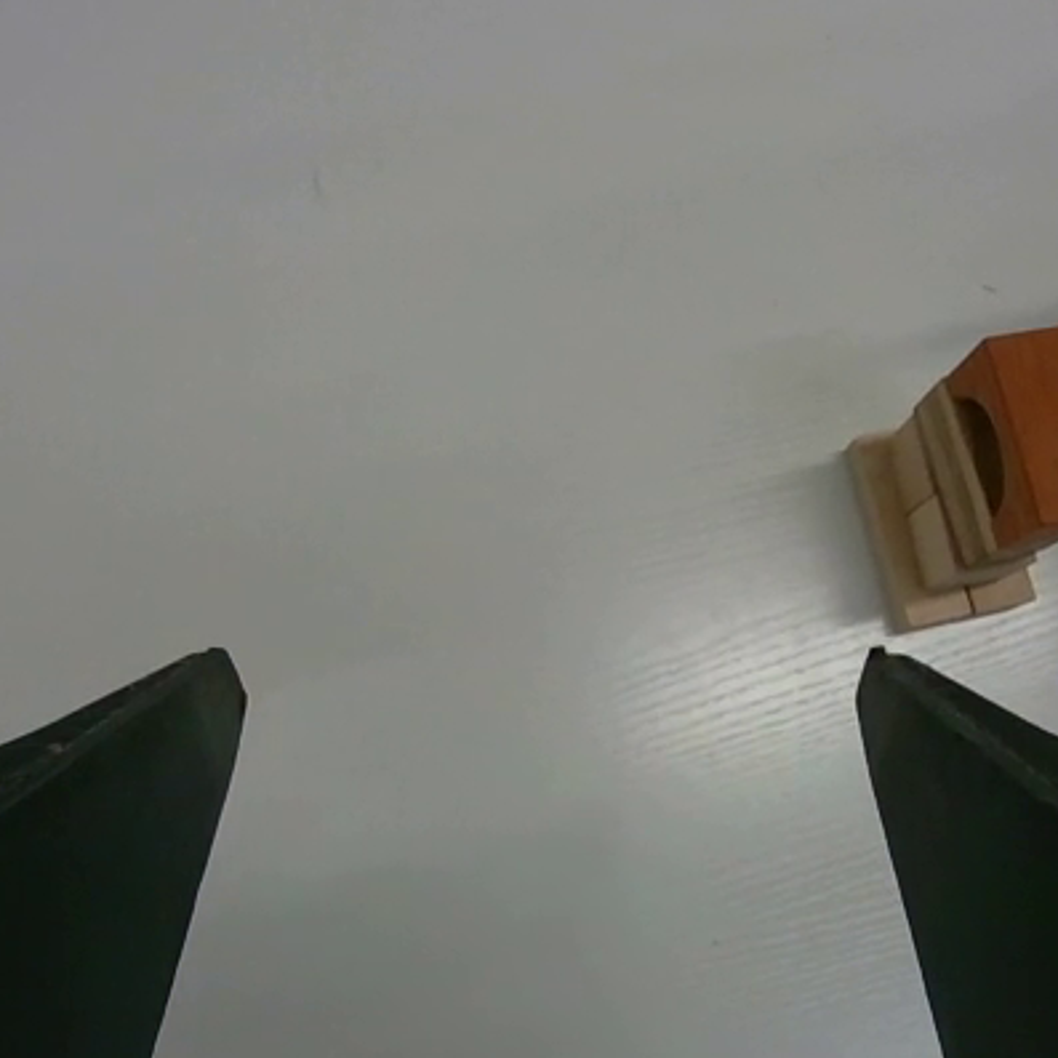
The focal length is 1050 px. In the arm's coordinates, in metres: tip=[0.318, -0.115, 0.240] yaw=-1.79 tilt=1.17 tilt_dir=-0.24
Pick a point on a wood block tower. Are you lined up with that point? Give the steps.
Wood block tower: at (1003, 467)
Going straight down, the gripper lands at: (544, 786)
Gap right in the picture ≈ 0.140 m
Gap up in the picture ≈ 0.088 m
Picture right, in the arm's axes = (cos(yaw), sin(yaw)) = (cos(-1.79), sin(-1.79)) = (-0.217, -0.976)
Picture up, in the arm's axes = (-sin(yaw), cos(yaw)) = (0.976, -0.217)
Move = gap right · picture right + gap up · picture up = 0.140 · (-0.217, -0.976) + 0.088 · (0.976, -0.217) = (0.056, -0.156) m
Goal = tip + move = (0.318, -0.115) + (0.056, -0.156) = (0.374, -0.271) m
Length of the move = √(0.056² + (-0.156)²) = 0.166 m
Lined up (within 0.02 m)? 0.166 ≥ 0.02, so no
